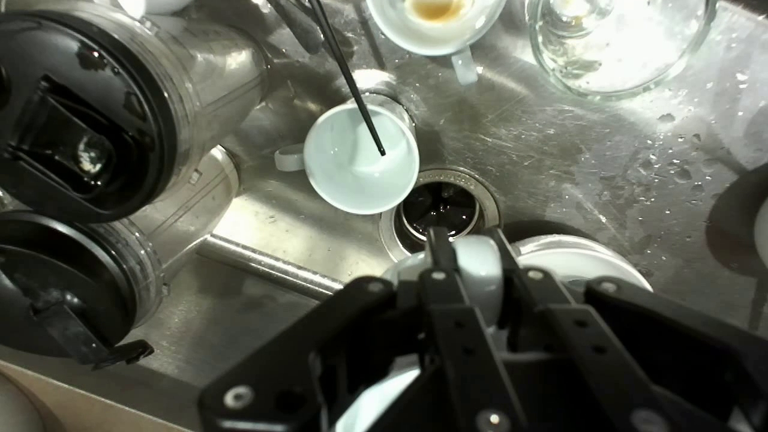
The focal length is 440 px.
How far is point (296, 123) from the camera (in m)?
0.40
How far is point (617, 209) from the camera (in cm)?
39.1
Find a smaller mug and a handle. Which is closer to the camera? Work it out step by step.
Smaller mug: at (363, 180), depth ≈ 34.8 cm
Handle: at (462, 60), depth ≈ 29.5 cm
Comparison: 29.5 < 34.8
Closer: handle
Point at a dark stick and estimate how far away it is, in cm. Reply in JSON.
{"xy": [356, 92], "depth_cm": 30.2}
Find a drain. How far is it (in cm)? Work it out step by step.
Location: (449, 203)
Edges: (380, 226), (485, 189)
Size in the image = sqrt((485 - 380)^2 + (226 - 189)^2) = 111 px
True size ≈ 10.7 cm
Depth = focal length * true size / size in the image = 440 * 10.7 / 111 = 42.4 cm
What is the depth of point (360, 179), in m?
0.35
